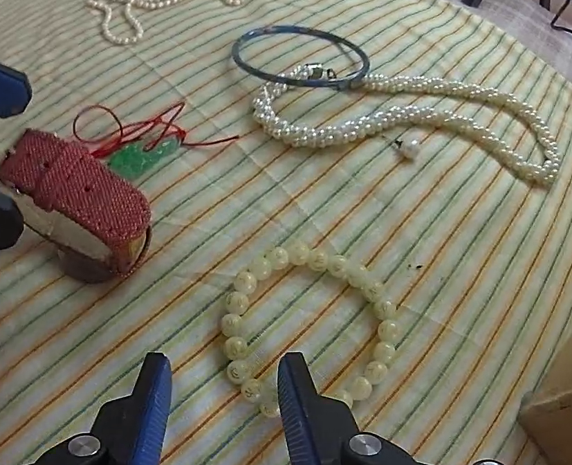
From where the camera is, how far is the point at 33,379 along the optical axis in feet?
0.380

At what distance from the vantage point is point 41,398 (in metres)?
0.113

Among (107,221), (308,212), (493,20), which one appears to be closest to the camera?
(107,221)

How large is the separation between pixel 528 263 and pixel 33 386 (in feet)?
0.645

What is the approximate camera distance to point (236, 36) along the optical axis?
0.218m

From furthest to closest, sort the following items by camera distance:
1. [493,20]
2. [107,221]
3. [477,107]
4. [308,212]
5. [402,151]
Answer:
[493,20], [477,107], [402,151], [308,212], [107,221]

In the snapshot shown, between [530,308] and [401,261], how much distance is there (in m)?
0.061

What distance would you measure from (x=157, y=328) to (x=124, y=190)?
0.159ft

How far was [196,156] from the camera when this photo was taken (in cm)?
17.0

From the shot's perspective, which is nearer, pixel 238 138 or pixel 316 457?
pixel 316 457

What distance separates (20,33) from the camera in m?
0.209

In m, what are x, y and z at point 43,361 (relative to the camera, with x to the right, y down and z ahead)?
(-0.079, 0.043, 0.120)

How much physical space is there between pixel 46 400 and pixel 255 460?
70 millimetres

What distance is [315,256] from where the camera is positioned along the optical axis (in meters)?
0.151

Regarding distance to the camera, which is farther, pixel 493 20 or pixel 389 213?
pixel 493 20

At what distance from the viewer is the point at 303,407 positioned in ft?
0.294

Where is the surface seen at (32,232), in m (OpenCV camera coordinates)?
(-0.097, -0.001, 0.144)

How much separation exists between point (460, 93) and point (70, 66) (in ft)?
0.698

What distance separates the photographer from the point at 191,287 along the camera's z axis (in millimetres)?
141

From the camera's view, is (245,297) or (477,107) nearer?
(245,297)

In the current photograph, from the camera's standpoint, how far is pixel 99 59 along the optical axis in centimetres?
19.9

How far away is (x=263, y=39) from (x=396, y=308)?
0.161m

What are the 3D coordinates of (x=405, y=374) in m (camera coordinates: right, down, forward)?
(0.041, 0.046, 0.134)
